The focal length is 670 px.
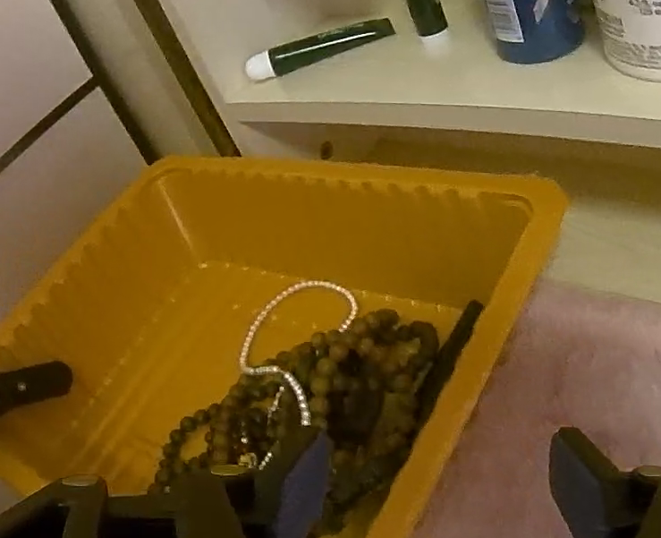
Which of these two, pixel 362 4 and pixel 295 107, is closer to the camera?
pixel 295 107

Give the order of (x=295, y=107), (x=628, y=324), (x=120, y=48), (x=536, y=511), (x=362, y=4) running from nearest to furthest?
(x=536, y=511), (x=628, y=324), (x=295, y=107), (x=362, y=4), (x=120, y=48)

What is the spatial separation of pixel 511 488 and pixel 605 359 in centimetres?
7.0

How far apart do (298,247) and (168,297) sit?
10.4cm

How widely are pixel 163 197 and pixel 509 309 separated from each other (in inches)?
9.89

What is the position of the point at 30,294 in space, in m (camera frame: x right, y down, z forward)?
(-0.174, 0.013, 0.357)

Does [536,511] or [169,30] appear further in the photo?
[169,30]

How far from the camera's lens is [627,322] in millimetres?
270

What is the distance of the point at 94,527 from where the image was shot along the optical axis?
78 millimetres

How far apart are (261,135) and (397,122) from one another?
0.385ft

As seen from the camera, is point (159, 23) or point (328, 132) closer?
point (328, 132)

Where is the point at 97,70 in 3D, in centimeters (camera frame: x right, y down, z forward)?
(-20.6, -16.8, 53.5)

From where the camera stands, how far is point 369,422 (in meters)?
0.254

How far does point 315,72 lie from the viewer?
1.147 feet

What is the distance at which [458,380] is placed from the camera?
0.212m

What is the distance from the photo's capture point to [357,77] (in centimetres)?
32.5

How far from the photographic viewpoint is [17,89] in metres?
0.481

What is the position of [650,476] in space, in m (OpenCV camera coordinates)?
(0.046, 0.031, 0.086)

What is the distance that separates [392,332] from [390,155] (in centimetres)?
18.5

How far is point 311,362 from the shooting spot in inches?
10.79

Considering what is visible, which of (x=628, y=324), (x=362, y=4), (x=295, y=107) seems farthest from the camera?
(x=362, y=4)

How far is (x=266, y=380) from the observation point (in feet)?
0.955

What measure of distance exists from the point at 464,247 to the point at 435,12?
11.7cm
